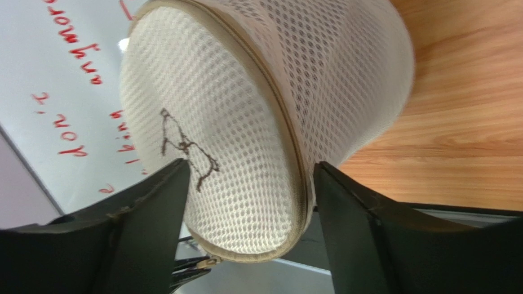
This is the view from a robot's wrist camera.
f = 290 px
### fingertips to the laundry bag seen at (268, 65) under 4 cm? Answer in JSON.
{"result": false}

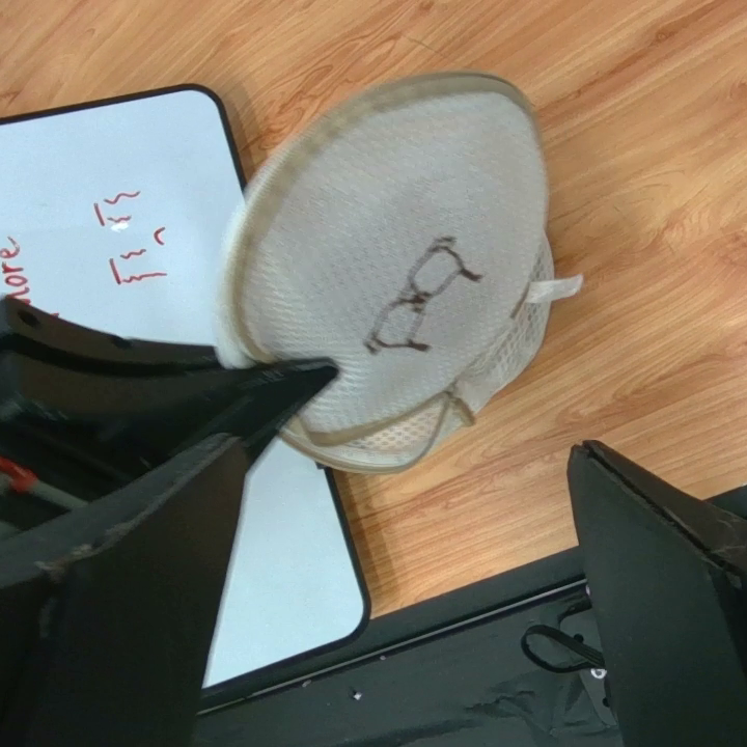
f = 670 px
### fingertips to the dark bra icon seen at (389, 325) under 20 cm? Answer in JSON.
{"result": true}

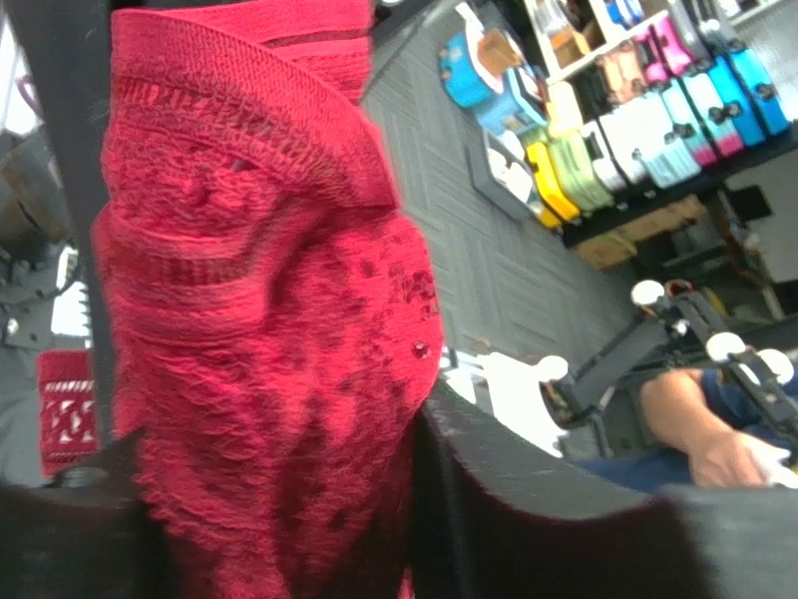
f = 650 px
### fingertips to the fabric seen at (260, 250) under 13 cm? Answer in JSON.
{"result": true}

